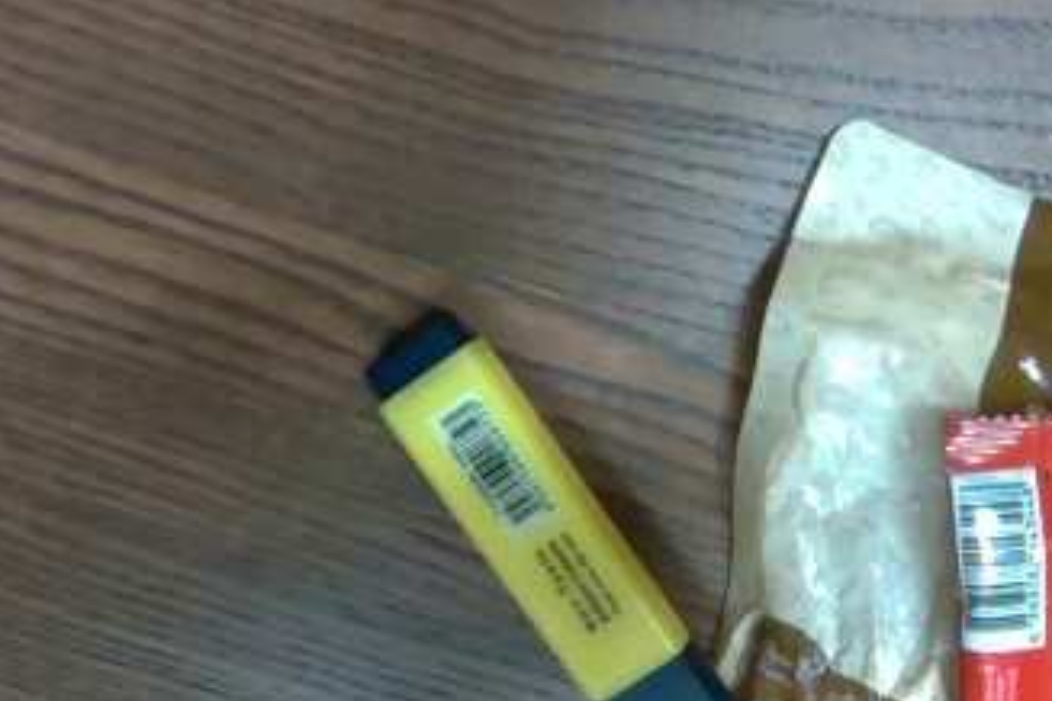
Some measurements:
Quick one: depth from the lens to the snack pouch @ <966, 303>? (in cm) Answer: 20.5
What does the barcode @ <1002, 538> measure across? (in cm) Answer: 1.5
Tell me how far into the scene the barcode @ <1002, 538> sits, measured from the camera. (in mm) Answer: 187
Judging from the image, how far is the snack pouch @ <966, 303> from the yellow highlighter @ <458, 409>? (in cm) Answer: 10.2
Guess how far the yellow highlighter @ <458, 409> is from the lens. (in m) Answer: 0.206
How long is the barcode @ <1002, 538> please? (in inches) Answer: 1.2
